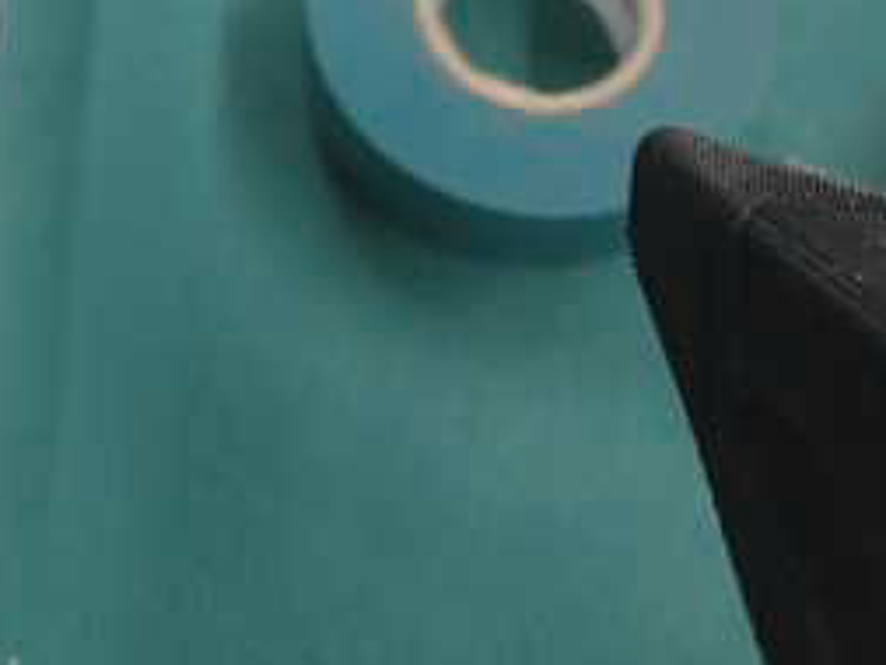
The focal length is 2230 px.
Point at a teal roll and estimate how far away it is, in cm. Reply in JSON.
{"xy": [492, 162], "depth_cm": 32.0}
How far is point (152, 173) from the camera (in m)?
0.34
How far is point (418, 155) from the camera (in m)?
0.32
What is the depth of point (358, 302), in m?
0.33
